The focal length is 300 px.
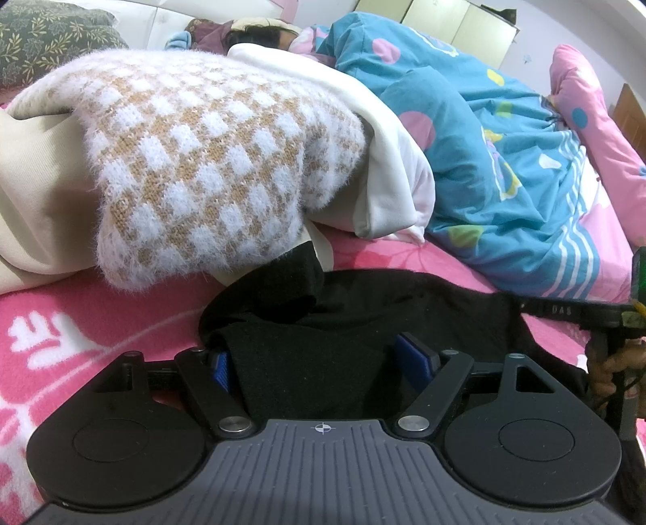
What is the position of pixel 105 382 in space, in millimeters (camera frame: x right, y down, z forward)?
(-69, 36, 72)

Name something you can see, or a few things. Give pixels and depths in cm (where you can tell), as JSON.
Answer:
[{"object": "blue patterned duvet", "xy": [505, 182], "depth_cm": 37.2}, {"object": "black garment", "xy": [363, 307], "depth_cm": 19.4}, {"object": "fluffy tan-and-white checked sweater", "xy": [202, 162], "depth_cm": 7.8}, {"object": "pink bed cover", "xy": [61, 323]}]

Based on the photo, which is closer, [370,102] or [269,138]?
[269,138]

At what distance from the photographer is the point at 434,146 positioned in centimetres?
34.2

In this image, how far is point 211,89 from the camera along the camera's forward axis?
8.4 centimetres

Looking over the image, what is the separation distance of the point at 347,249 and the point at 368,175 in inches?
4.20

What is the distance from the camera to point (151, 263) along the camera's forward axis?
0.078m

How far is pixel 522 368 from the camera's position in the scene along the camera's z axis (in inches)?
3.20

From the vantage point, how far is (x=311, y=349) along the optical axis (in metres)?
0.148

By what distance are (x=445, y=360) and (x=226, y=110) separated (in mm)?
114

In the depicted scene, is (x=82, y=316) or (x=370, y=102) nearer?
(x=82, y=316)

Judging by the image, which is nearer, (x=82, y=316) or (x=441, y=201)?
(x=82, y=316)

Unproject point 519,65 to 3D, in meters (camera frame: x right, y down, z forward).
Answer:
(1.362, -1.417, 1.454)

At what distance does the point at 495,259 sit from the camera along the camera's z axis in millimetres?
349

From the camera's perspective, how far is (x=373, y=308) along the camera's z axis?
19.6 cm

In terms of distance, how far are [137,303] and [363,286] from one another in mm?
142

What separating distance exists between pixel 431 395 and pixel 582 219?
0.505 meters

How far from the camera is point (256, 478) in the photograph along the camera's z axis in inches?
1.82
